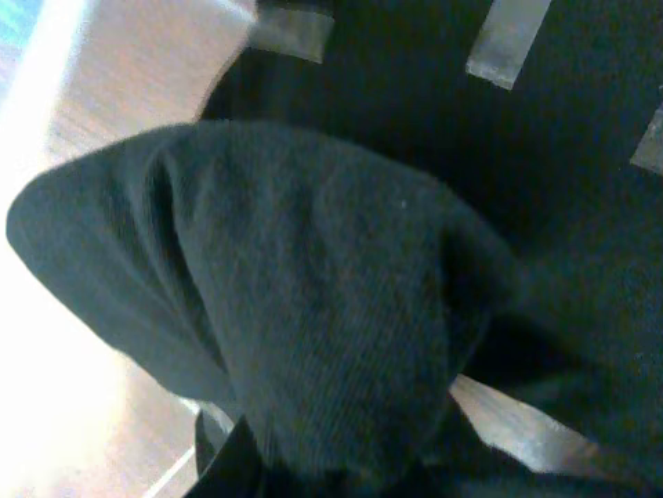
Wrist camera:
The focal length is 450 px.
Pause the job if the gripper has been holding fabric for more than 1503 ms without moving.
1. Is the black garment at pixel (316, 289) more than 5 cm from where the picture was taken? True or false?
True
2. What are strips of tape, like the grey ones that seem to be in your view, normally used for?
Sticking or marking things
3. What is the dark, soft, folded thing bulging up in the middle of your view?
It is a piece of dark fabric, probably a garment.
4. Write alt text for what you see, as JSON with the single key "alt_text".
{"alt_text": "Blurry close-up of dark folded fabric, with short grey strips on a dark area behind it and a bright, washed-out surface at the left."}
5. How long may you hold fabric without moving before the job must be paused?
1503 ms
